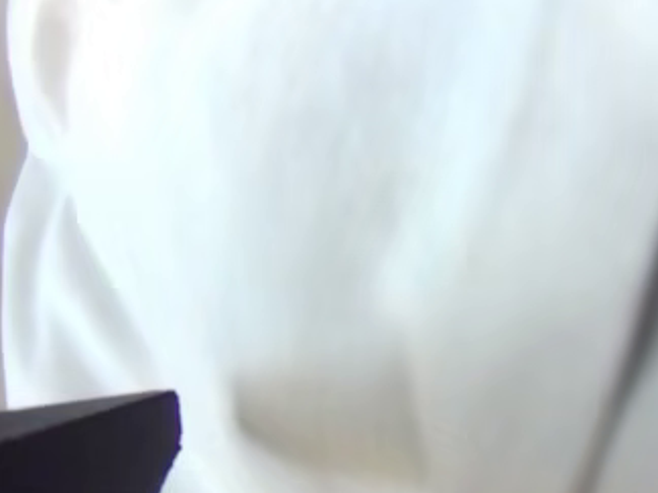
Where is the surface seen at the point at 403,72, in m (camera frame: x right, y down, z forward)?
(0.010, -0.024, 0.092)

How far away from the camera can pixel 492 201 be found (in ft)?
0.263

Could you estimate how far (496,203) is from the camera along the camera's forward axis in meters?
0.079

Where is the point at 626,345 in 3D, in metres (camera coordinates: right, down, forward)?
(0.031, 0.011, 0.069)

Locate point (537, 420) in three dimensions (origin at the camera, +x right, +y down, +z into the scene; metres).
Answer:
(0.024, 0.020, 0.076)

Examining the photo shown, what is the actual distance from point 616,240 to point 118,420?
63 millimetres

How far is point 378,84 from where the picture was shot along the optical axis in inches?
3.75

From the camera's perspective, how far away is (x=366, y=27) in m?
0.097

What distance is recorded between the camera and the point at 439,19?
0.286 feet

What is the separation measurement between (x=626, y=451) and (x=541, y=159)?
34 millimetres

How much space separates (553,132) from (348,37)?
3.8 cm

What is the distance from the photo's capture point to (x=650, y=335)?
0.225 feet

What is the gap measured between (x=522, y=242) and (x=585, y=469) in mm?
27

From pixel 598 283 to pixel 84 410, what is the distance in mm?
61

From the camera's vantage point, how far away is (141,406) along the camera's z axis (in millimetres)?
89

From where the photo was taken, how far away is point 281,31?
10.9 cm

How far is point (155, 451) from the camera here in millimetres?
93
